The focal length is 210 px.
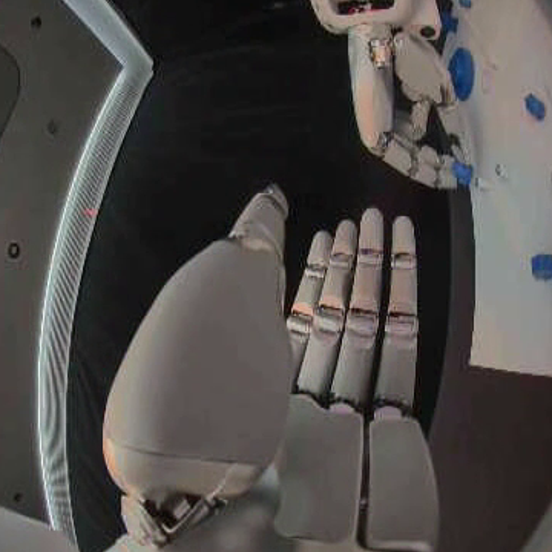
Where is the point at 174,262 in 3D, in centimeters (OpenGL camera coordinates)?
(-38.2, 3.9, -72.3)

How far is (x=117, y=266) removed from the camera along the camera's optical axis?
32.04 inches

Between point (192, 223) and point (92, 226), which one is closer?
point (192, 223)

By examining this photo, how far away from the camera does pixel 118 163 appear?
994 mm

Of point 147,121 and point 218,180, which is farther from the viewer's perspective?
point 147,121

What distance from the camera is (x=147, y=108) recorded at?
1038mm

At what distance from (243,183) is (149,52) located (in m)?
1.534

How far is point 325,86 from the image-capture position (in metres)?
0.714

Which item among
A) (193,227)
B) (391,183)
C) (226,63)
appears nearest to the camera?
(391,183)

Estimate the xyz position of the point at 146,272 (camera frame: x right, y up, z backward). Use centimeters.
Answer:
(-53.1, 1.1, -75.3)

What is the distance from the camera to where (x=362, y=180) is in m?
0.612

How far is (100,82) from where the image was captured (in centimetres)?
86.7

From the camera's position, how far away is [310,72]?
74.6 cm

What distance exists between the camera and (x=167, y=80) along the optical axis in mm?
1049

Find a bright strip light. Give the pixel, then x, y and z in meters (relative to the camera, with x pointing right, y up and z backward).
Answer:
(74,255), at (-1.188, 0.091, -0.865)

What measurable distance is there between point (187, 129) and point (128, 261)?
0.585 meters

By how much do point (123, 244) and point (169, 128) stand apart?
55.1cm

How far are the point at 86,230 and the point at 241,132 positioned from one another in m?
1.046
